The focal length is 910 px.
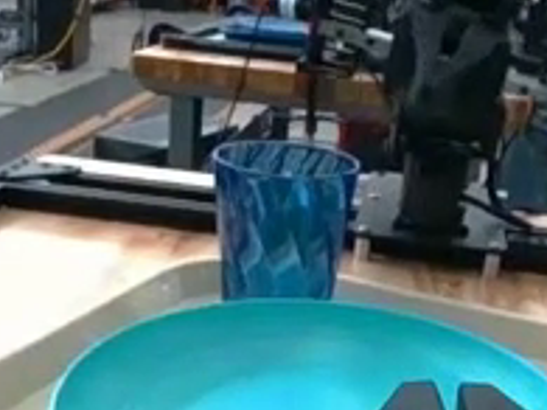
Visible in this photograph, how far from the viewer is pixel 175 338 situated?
490 millimetres

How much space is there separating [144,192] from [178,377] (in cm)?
38.2

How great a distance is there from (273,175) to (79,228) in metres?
0.28

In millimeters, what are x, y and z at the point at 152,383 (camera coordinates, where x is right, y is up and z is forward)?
(-60, -91, 466)

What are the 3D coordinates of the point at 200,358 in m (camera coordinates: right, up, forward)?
(-0.038, -0.082, 0.491)

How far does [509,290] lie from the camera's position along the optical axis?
2.305 feet

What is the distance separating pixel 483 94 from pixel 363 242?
0.635 feet

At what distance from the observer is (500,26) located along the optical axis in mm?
590

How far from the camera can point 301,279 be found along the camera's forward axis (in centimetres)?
56.0

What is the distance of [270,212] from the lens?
0.55 metres

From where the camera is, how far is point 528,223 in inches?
30.57

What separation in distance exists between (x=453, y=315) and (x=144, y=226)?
310 mm

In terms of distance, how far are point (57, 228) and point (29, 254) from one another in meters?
0.06

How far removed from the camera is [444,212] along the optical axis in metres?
0.76

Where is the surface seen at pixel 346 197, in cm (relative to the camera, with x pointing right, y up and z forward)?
(4.7, 0.4, 56.7)

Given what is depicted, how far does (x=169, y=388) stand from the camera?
1.537 ft

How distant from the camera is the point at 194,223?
0.80 meters
